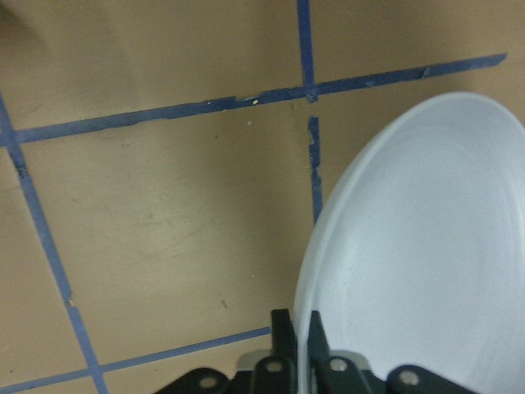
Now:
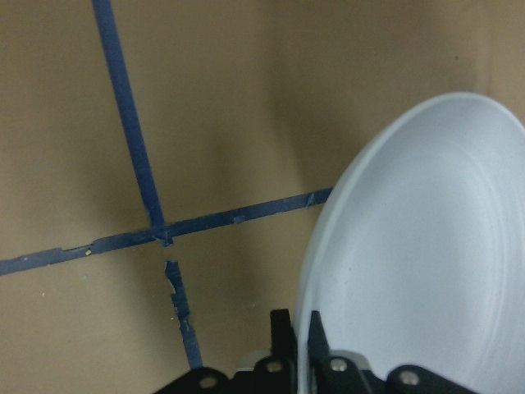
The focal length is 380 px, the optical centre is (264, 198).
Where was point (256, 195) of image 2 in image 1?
[385, 65]
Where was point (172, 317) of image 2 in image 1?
[307, 165]
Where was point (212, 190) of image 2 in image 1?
[353, 56]
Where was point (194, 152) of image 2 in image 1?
[345, 22]
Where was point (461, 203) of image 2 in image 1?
out of view
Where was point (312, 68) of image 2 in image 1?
out of view
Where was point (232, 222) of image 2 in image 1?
[364, 86]
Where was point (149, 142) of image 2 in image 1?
[313, 11]
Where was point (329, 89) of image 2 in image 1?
out of view
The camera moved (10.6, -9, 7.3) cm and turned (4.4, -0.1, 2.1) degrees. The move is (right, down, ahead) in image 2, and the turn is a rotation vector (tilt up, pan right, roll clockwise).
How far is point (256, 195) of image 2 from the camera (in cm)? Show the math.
Match in image 1: (385, 65)
Lens distortion: small
Without the rotation = (385, 65) rotated by (-4.4, 0.1, -2.1) degrees = (379, 93)
Disparity in x = 379 - 256 = 123 px
Pixels from centre = 379 - 264 = 115 px
Depth = (focal length * move right - pixels from centre * move ahead) / disparity = (380 * 10.6 - 115 * 7.3) / 123 = (4028 - 839.5) / 123 = 3188.5 / 123 = 25.9 cm
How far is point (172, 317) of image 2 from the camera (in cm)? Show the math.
Match in image 1: (307, 165)
Lens distortion: small
Without the rotation = (307, 165) rotated by (-4.4, 0.1, -2.1) degrees = (307, 193)
Disparity in x = 307 - 172 = 135 px
Pixels from centre = 307 - 264 = 43 px
Depth = (focal length * move right - pixels from centre * move ahead) / disparity = (380 * 10.6 - 43 * 7.3) / 135 = (4028 - 313.9) / 135 = 3714.1 / 135 = 27.5 cm
